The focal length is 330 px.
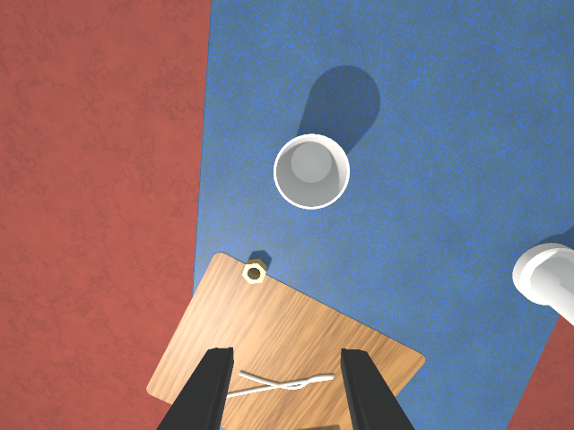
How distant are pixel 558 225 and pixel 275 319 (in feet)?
1.422

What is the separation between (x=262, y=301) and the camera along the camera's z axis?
532mm

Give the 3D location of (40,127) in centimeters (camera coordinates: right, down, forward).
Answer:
(-94.3, -33.5, 127.2)

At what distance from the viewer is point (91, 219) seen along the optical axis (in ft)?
4.511

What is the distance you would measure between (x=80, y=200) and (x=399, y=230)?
133.1 cm

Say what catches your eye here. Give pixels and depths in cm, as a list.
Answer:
- cup (311, 171): 46.1 cm
- nut (255, 277): 51.0 cm

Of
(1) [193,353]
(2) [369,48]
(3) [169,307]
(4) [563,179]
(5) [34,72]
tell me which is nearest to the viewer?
(2) [369,48]

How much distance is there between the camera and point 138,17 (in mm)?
1133

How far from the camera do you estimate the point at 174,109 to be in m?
1.217

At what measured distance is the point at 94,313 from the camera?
1.517 metres

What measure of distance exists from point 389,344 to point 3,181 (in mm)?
1588

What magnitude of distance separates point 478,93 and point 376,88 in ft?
0.421

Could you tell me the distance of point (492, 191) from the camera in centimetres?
45.6

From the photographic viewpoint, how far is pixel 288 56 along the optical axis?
0.423 meters

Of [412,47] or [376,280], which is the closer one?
[412,47]

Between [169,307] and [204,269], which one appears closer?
[204,269]

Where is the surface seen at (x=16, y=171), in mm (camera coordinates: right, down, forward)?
(-1085, -175, 1333)

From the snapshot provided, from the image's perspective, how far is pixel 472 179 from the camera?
453 mm
